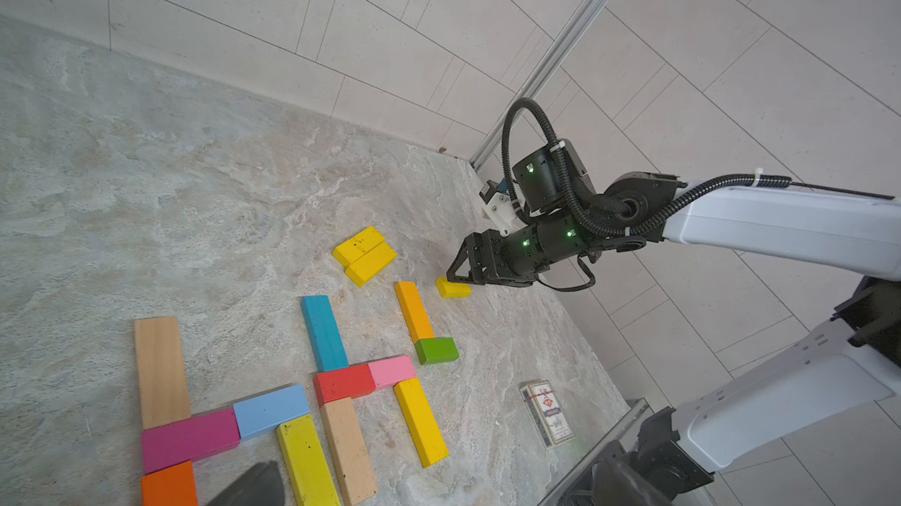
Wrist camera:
> Along the direction of approach, how far does the orange block lie ahead of the tips?
approximately 8.2 centimeters
> What would it take, sideways and vertically, for the arm to point at the orange block?
18.7 centimeters to the left; 14.2 centimeters down
